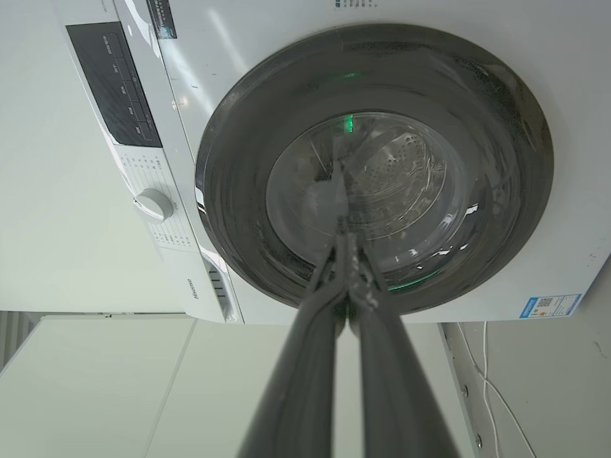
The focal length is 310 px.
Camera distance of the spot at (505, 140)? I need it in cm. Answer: Approximately 36.1 cm.
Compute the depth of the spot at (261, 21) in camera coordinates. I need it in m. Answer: Approximately 0.354 m.
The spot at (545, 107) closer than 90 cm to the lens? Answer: Yes.
